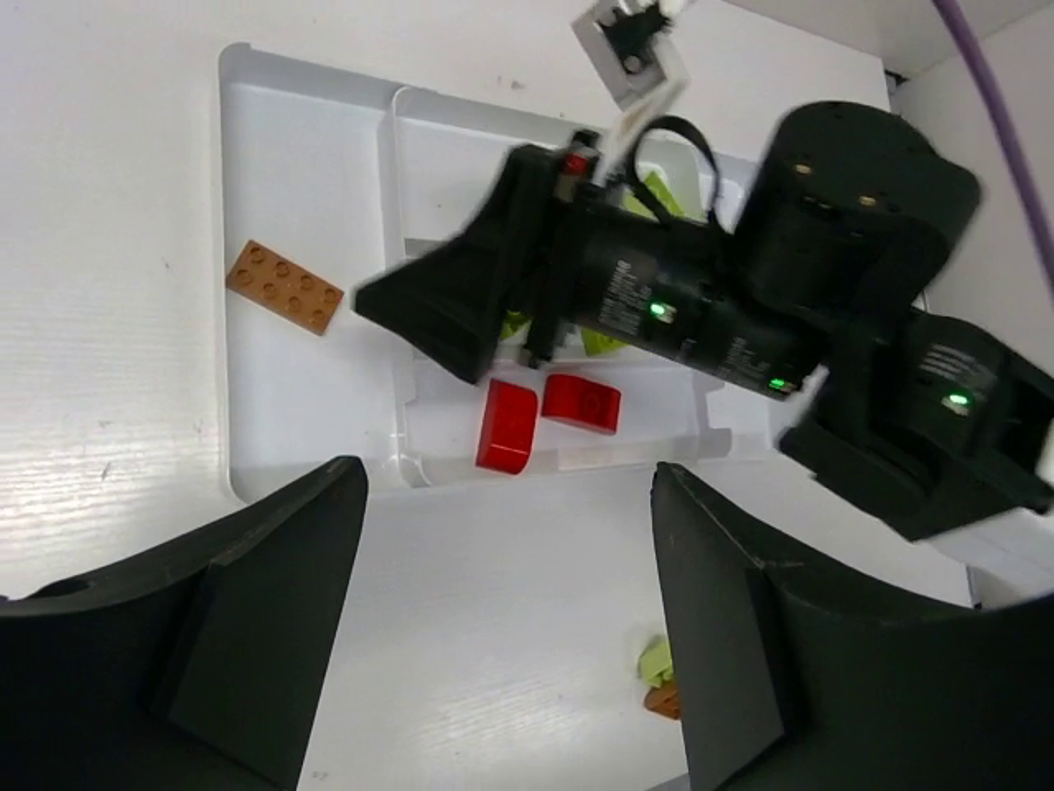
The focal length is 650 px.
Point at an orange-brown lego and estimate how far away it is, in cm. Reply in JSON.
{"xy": [269, 279], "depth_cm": 38.8}
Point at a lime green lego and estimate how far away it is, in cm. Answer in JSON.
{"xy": [656, 659], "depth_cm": 49.0}
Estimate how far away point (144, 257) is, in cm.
36.6
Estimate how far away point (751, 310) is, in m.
0.265
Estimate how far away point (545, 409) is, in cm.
46.9
